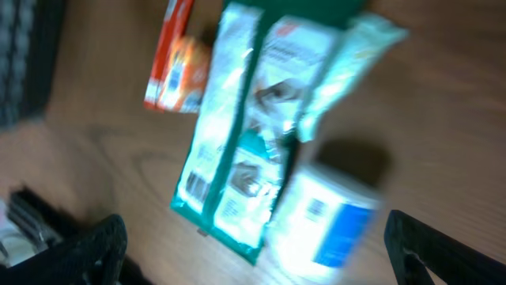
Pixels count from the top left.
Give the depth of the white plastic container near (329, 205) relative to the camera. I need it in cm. The camera is 20.1 centimeters from the white plastic container near (329, 205).
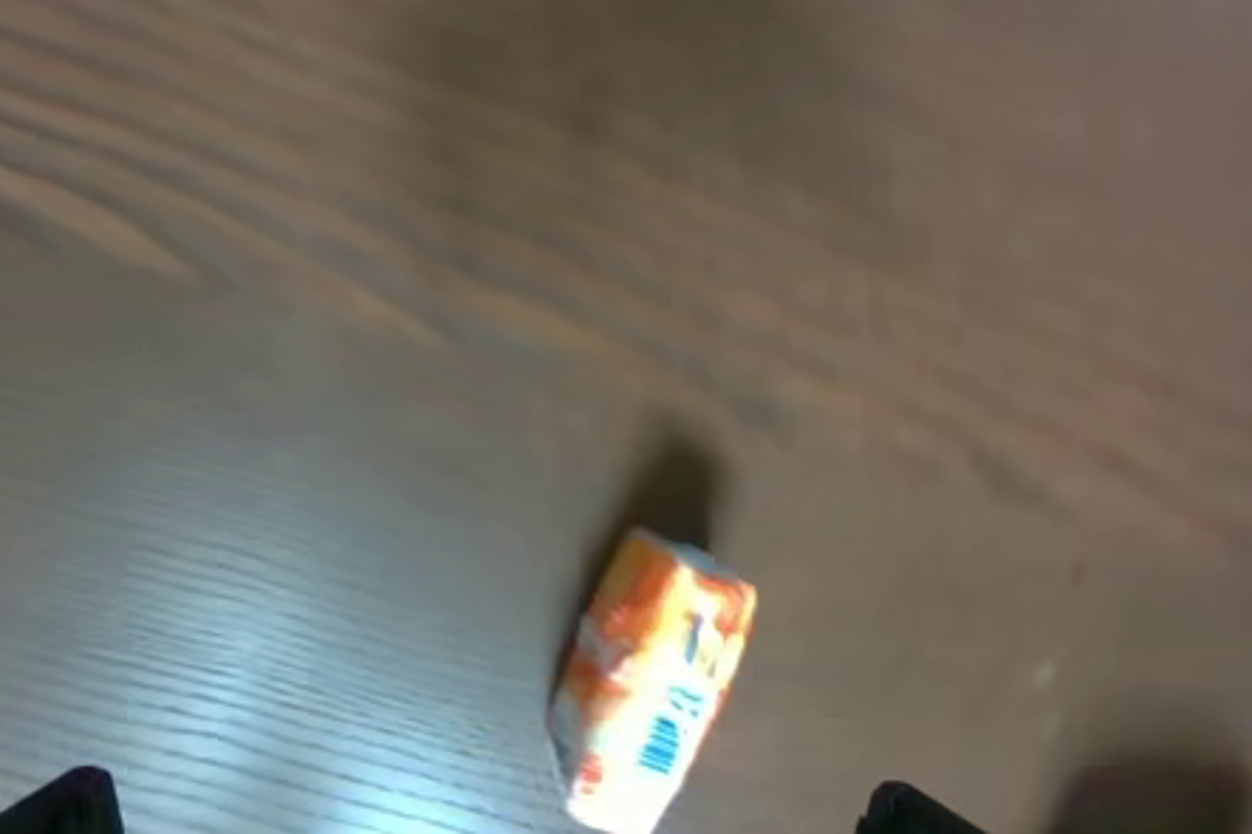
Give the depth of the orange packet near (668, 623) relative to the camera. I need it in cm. The camera is 23.6 centimeters from the orange packet near (668, 623).
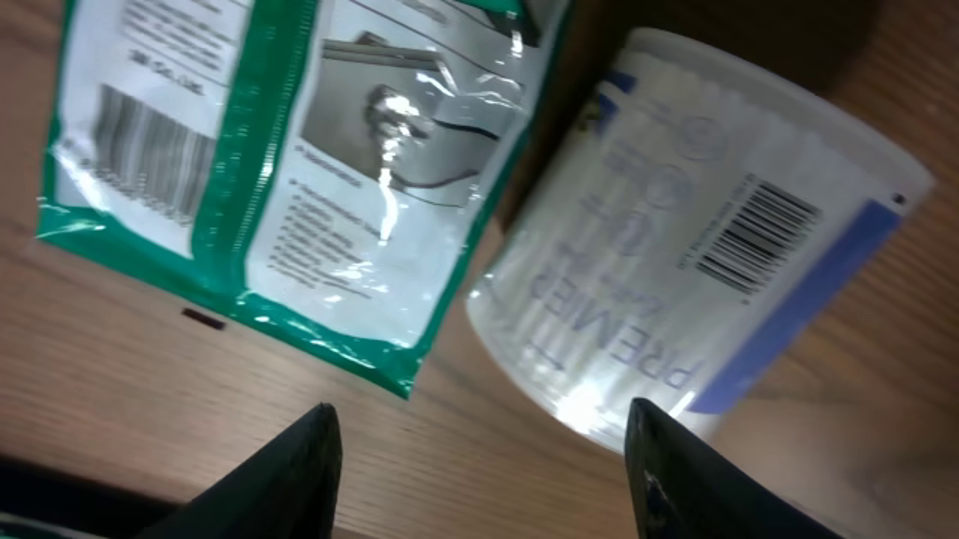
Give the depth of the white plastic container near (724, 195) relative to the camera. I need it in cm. The camera is 9.4 centimeters from the white plastic container near (724, 195).
